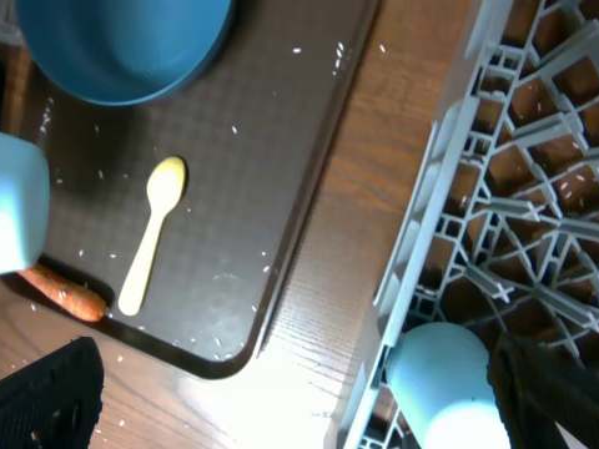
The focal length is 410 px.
the spot at pixel <301, 262> to the spot at pixel <38, 126> straight line (m) = 0.298
the spot at pixel <8, 408> or the spot at pixel <38, 126> in front = spot at pixel <8, 408>
camera-to-spot at pixel <301, 262> distance (m) = 0.363
depth of the spot at pixel <192, 94> (m) = 0.366
the spot at pixel <82, 347> z distance from camera (m) = 0.087
the spot at pixel <136, 139> depth estimate (m) = 0.379
